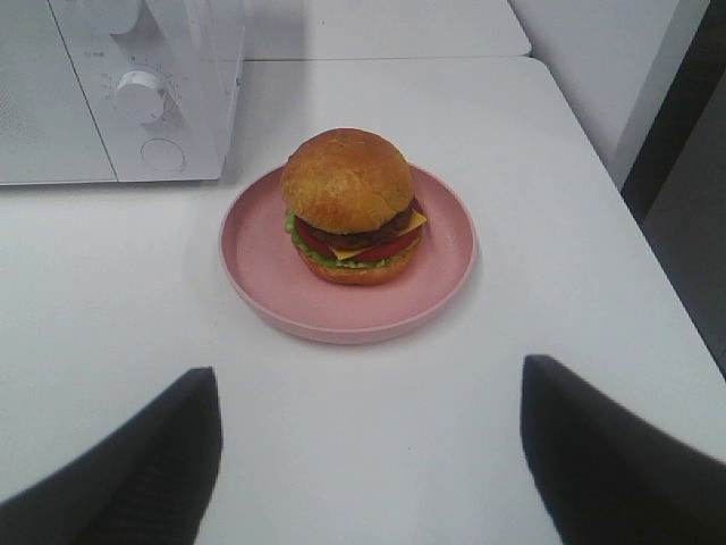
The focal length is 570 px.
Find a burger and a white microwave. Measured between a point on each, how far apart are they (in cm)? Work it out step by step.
Burger: at (354, 224), depth ≈ 41.0 cm
White microwave: at (119, 90), depth ≈ 43.1 cm
Gap across the image ≈ 20.4 cm
Depth gap = 43.1 − 41.0 = 2.1 cm
Distance = √(gap across the image² + depth gap²) = √(20.4² + 2.1²) = 20.5 cm
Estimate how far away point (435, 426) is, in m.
0.375
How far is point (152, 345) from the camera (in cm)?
41.6
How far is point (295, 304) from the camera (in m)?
0.437
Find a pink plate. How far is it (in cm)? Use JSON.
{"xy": [309, 307], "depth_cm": 43.6}
